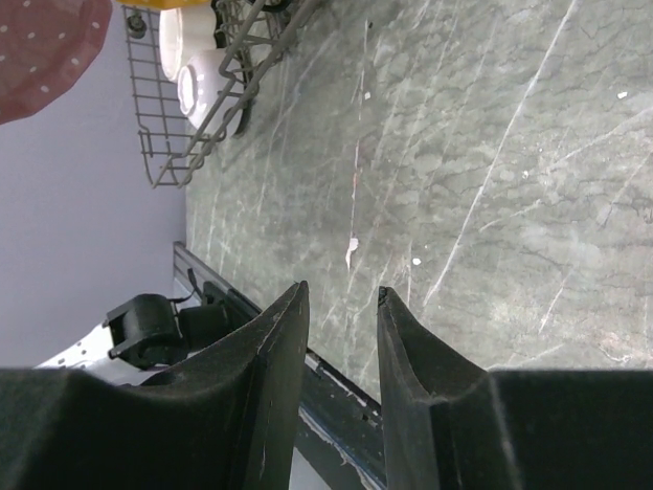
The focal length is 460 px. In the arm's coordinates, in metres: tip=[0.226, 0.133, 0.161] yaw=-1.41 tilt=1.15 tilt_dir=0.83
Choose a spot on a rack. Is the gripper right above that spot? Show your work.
Rack: pixel (268, 31)
Going straight down, the gripper lands at: (583, 258)
Offset right in the image ≈ -0.354 m
Offset up in the image ≈ 0.217 m
Image right, in the arm's axes = (cos(yaw), sin(yaw)) = (cos(-1.41), sin(-1.41)) = (0.160, -0.987)
Image up, in the arm's axes = (-sin(yaw), cos(yaw)) = (0.987, 0.160)
Move = offset right × image right + offset up × image up = -0.354 × (0.160, -0.987) + 0.217 × (0.987, 0.160) = (0.158, 0.384) m
Goal = tip + move = (0.226, 0.133) + (0.158, 0.384) = (0.384, 0.517) m
Distance to move = √(0.158² + 0.384²) = 0.415 m
Lined up (within 0.02 m)? 0.415 ≥ 0.02, so no
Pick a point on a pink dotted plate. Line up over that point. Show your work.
Pink dotted plate: pixel (19, 35)
Going straight down, the gripper lands at: (583, 258)
Offset right in the image ≈ -0.384 m
Offset up in the image ≈ 0.179 m
Image right, in the arm's axes = (cos(yaw), sin(yaw)) = (cos(-1.41), sin(-1.41)) = (0.160, -0.987)
Image up, in the arm's axes = (-sin(yaw), cos(yaw)) = (0.987, 0.160)
Move = offset right × image right + offset up × image up = -0.384 × (0.160, -0.987) + 0.179 × (0.987, 0.160) = (0.115, 0.408) m
Goal = tip + move = (0.226, 0.133) + (0.115, 0.408) = (0.341, 0.541) m
Distance to move = √(0.115² + 0.408²) = 0.424 m
Lined up already (within 0.02 m)? 0.424 ≥ 0.02, so no
